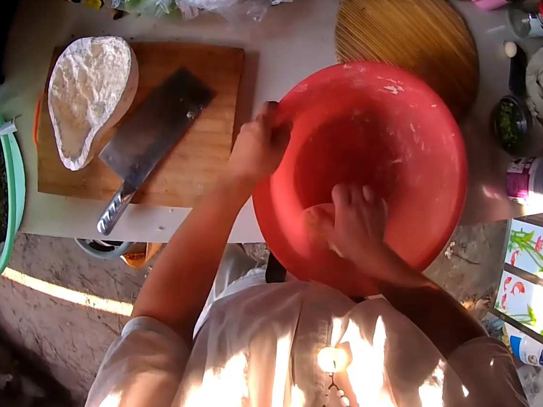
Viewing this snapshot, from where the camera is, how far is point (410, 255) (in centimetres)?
47.1

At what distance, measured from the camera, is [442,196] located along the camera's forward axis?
0.48 meters

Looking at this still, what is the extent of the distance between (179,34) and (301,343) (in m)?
0.50

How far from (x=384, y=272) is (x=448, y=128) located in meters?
0.27

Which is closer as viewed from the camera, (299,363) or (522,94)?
(299,363)

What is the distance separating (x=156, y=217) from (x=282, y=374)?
386 mm

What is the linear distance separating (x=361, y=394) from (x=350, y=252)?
0.790 feet

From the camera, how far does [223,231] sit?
34.4cm

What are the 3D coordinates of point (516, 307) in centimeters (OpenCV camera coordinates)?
(153.2, 73.8, 131.1)

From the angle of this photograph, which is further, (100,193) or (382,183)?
(382,183)

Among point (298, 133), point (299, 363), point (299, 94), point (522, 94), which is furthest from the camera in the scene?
point (522, 94)

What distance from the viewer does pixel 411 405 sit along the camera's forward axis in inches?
6.85

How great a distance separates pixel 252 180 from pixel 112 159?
280mm

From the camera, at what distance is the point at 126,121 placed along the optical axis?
0.45 metres

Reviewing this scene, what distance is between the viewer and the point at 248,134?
357 millimetres

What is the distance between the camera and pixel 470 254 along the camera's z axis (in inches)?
60.89

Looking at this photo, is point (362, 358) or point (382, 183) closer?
point (362, 358)

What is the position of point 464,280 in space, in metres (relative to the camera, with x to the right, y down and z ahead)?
(1.241, 0.542, 1.577)

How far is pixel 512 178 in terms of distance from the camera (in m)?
0.59

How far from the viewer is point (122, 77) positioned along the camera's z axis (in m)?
0.37

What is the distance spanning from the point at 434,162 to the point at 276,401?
48.9 cm

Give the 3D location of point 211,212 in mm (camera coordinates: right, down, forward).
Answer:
(-68, 10, 329)

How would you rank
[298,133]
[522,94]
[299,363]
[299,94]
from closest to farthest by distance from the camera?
1. [299,363]
2. [299,94]
3. [298,133]
4. [522,94]
